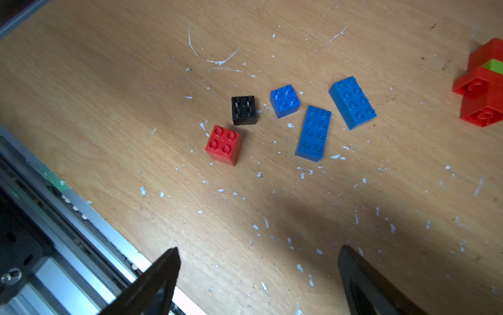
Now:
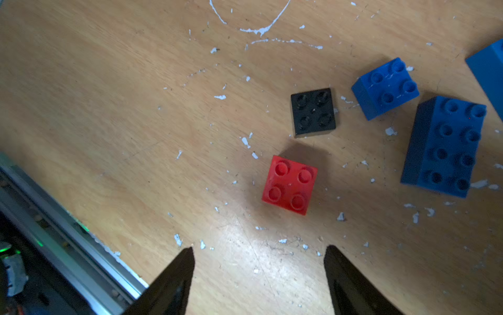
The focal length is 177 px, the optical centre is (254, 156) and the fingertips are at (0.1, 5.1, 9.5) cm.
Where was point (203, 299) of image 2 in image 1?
[156, 234]
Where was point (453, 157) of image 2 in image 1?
[314, 135]
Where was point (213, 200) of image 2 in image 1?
[175, 162]
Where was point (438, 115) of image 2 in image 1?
[309, 114]
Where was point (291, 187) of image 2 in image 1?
[223, 142]
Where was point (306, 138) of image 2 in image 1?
[241, 126]
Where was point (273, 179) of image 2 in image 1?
[212, 136]
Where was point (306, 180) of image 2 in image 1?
[233, 138]
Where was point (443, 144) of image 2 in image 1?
[310, 128]
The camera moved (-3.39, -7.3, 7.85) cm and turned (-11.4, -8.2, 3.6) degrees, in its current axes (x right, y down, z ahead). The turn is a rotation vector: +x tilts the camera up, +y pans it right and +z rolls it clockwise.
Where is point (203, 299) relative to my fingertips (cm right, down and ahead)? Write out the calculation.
In image 1: (156, 234)
Lens distortion: small
Without the rotation = (156, 234) rotated by (11.4, 8.2, -3.6) degrees = (195, 196)
Disparity in y = 196 - 299 = -103 px
Pixels from centre = 196 - 156 = 40 px
Depth = (focal length × move down - pixels from centre × move ahead) / disparity = (177 × (-7.3) - 40 × 7.85) / (-103) = (-1292.1 - 314) / (-103) = -1606.1 / (-103) = 15.6 cm
Right of the camera ≈ -4.5 cm
Down from the camera ≈ 11.8 cm
From the fingertips = (right, down, depth) - fingertips = (-4.5, 11.8, 15.6) - (0.1, 5.1, 9.5) = (-4.6, 6.7, 6.1) cm
Between the fingers? no
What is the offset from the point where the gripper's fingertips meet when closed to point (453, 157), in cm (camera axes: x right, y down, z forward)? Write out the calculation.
In image 1: (314, 135)
Lens distortion: small
Without the rotation = (314, 135) rotated by (11.4, 8.2, -3.6) degrees = (345, 90)
Disparity in x = 345 - 453 = -108 px
Pixels from centre = 345 - 254 = 91 px
Depth = (focal length × move right - pixels from centre × move ahead) / disparity = (177 × (-3.39) - 91 × 7.85) / (-108) = (-600.03 - 714.35) / (-108) = -1314.38 / (-108) = 12.2 cm
Right of the camera = (x - centre x) × depth / focal length = (453 - 254) × 12.2 / 177 = 13.7 cm
Down from the camera = (y - centre y) × depth / focal length = (157 - 156) × 12.2 / 177 = 0.1 cm
From the fingertips = (right, down, depth) - fingertips = (13.7, 0.1, 12.2) - (0.1, 5.1, 9.5) = (13.6, -5.0, 2.7) cm
Between the fingers? no
